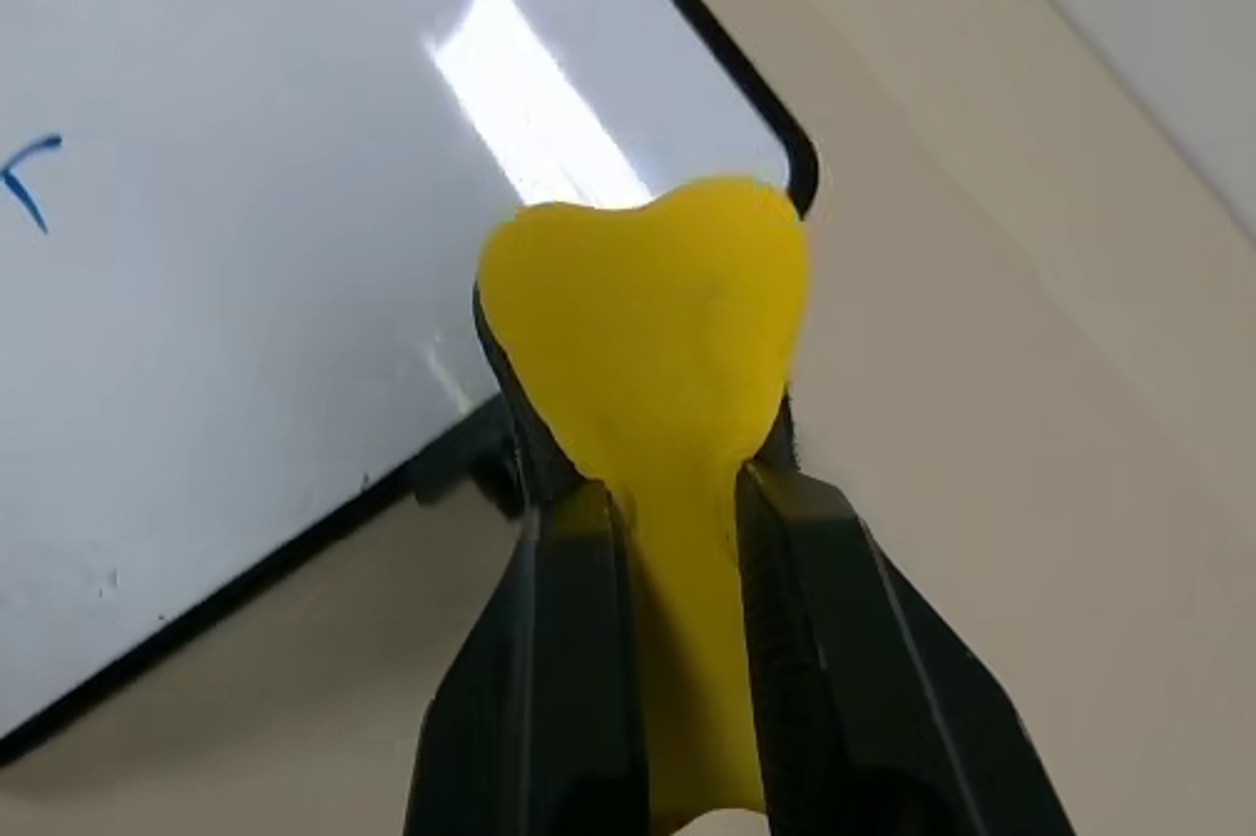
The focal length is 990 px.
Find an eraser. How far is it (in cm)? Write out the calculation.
Location: (657, 347)
Opposite edges: (633, 207), (727, 805)
Size in the image = √((727 - 633)² + (805 - 207)²) = 605 px
True size ≈ 6.1 cm
Depth = focal length · true size / size in the image = 990 · 6.1 / 605 = 10.0 cm
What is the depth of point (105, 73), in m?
0.205
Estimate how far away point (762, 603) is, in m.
0.084
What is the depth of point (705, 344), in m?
0.102
